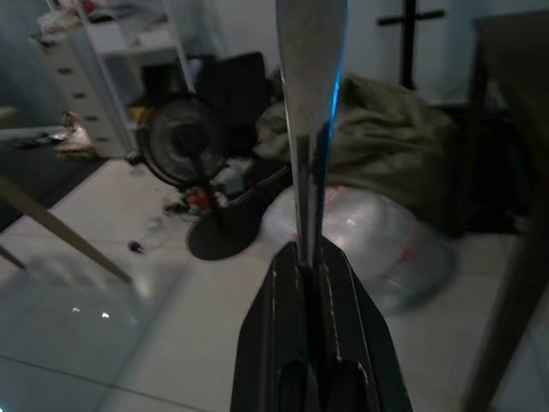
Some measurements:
Q: Which is closer to the camera if you compare the point at <380, 290> and the point at <185, 155>?
A: point at <380, 290>
Q: Is the point at <322, 136> nearer to the point the photo was taken from than the point at <403, 243>?
A: Yes
Q: distance from camera to the point at <530, 316> (inches)? Just the number.
A: 19.3
Q: The point at <450, 306> is how far from the camera (inches)? Just the number.
A: 37.0
Q: What's the camera depth reading for the point at <441, 255> (inches)? Just the number.
A: 40.1
Q: Can you estimate how far the point at <185, 155> is from the point at <450, 306> (inches)? Just the number.
A: 34.7
Q: Estimate the distance that separates the point at <403, 243> and the point at <441, 255>. In inches, please. Just the number.
A: 7.4
